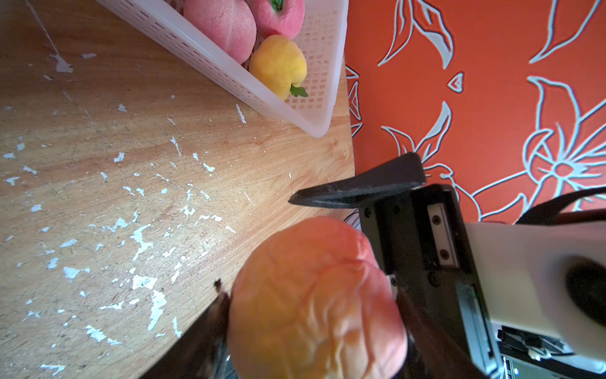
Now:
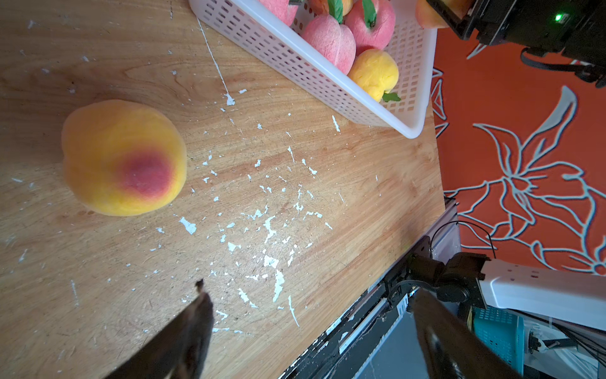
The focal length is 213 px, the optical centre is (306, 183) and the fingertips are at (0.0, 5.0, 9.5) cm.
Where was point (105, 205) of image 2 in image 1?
out of view
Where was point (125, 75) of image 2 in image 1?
out of view
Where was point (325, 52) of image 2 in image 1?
[213, 25]
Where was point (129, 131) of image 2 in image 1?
out of view
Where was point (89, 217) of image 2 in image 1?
out of view
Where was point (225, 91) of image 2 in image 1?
[53, 50]
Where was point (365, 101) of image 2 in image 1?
[259, 93]
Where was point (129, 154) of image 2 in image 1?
out of view
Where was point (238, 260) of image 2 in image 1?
[85, 288]
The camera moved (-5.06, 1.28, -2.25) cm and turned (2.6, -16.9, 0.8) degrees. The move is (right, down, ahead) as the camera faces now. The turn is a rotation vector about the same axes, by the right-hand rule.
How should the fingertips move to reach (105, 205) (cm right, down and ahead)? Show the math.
In image 1: out of view, so can't triangulate
Estimated depth ≈ 14.1 cm
Right of the camera = (x − centre x) × depth / focal length = (105 − 306) × 14.1 / 213 = -13.3 cm
Down from the camera = (y − centre y) × depth / focal length = (205 − 183) × 14.1 / 213 = 1.5 cm
Offset = (right, down, depth) − fingertips = (-13.3, 1.5, 14.1) − (0.0, 5.0, 9.5) = (-13.3, -3.5, 4.6) cm
Between the fingers? no
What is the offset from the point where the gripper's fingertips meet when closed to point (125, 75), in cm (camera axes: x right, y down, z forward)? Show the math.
In image 1: out of view, so can't triangulate
Estimated depth ≈ 19.3 cm
Right of the camera ≈ -16.5 cm
Down from the camera ≈ -9.2 cm
Offset = (right, down, depth) − fingertips = (-16.5, -9.2, 19.3) − (0.0, 5.0, 9.5) = (-16.5, -14.2, 9.8) cm
Between the fingers? no
